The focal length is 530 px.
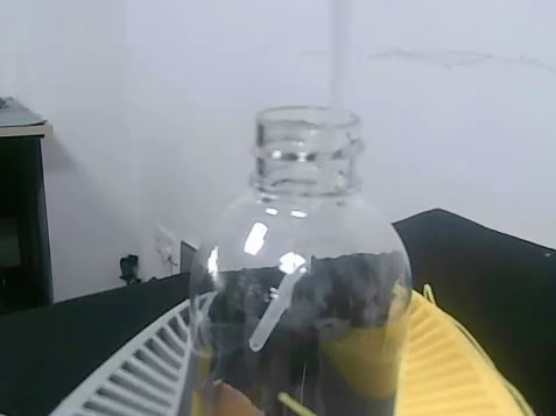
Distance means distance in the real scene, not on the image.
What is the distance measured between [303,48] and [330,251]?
1013 mm

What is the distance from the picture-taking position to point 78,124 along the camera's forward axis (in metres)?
1.750

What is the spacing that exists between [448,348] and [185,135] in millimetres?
1455

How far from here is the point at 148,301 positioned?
0.492m

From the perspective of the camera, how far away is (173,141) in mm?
1579

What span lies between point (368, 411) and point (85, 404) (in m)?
0.049

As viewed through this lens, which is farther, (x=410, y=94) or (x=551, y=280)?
(x=410, y=94)

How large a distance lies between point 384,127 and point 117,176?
1172 mm

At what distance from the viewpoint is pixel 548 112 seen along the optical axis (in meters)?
0.680

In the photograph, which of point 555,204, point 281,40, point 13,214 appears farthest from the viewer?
point 13,214

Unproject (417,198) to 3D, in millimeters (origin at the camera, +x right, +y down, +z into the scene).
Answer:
(233, -16, 871)

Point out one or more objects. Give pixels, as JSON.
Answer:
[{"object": "open-necked clear bottle", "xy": [304, 270]}]

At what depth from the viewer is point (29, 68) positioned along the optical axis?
1.674 m

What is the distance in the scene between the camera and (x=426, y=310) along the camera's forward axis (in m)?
0.115

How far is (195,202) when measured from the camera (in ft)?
4.998

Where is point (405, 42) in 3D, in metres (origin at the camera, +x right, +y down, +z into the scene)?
(0.206, -0.268, 0.849)

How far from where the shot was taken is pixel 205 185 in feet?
4.803

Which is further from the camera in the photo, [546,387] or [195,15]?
[195,15]
